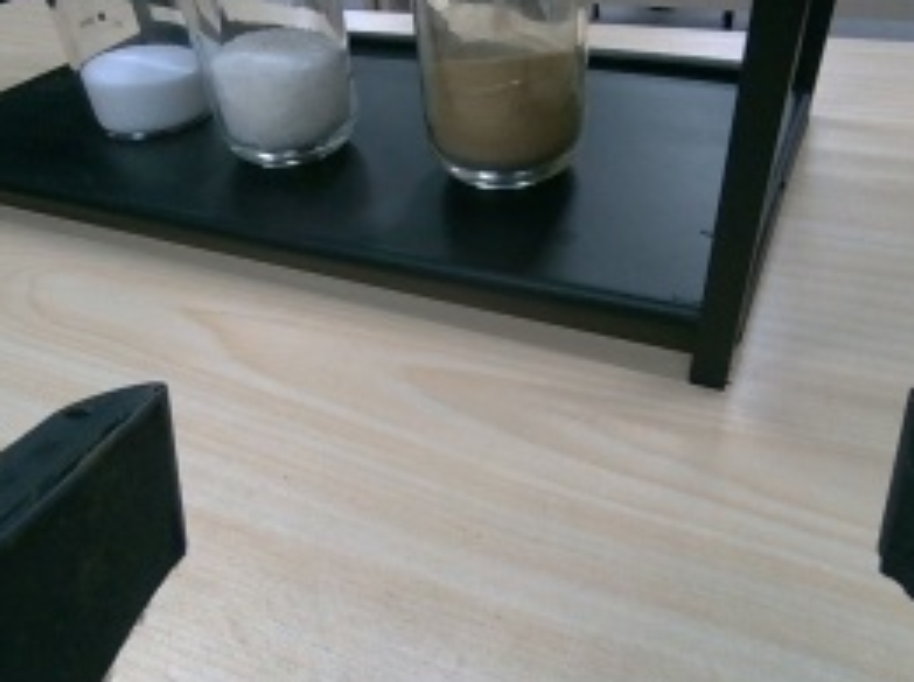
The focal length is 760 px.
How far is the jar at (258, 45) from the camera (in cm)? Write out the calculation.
Actual size ≈ 5.3 cm
Edge pixels: (204, 59), (340, 25)
Size in the image = √((340 − 204)² + (59 − 25)²) = 140 px
Distance = focal length × actual size ÷ size in the image = 760 × 5.3 ÷ 140 = 28.8 cm
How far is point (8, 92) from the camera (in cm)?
40.3
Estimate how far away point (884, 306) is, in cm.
23.4
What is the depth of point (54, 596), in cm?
6.6
